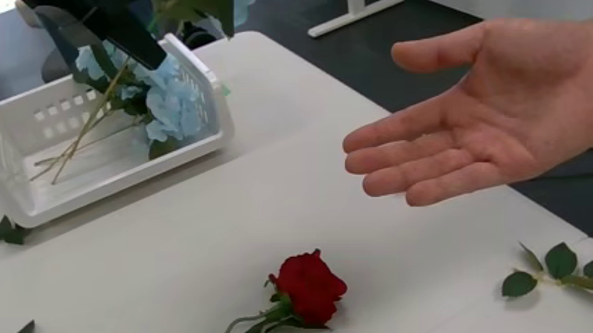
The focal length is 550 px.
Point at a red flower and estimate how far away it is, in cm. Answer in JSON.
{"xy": [312, 292], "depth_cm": 58.0}
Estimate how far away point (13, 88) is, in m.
3.22
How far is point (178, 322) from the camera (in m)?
0.65
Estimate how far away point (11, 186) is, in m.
0.81
